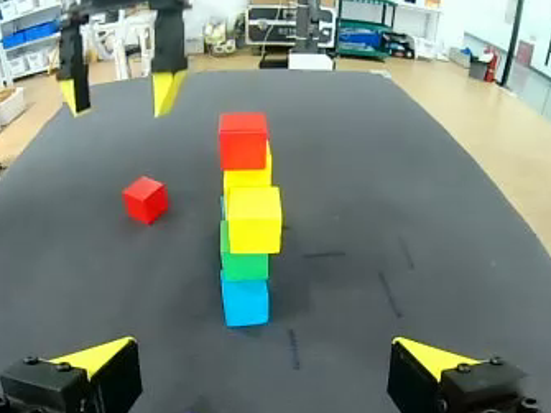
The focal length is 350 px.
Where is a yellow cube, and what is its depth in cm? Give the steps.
Pixel: (254, 208)
Opposite edges: (253, 187), (256, 253)
Size in the image = √((256 − 253)² + (253 − 187)²) = 66 px
Actual size ≈ 4.0 cm
Depth = focal length × actual size ÷ size in the image = 350 × 4.0 ÷ 66 = 21.2 cm
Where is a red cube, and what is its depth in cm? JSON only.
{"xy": [143, 196], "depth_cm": 30.5}
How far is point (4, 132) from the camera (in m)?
2.24
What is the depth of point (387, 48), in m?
3.77
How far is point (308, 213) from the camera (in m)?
0.34
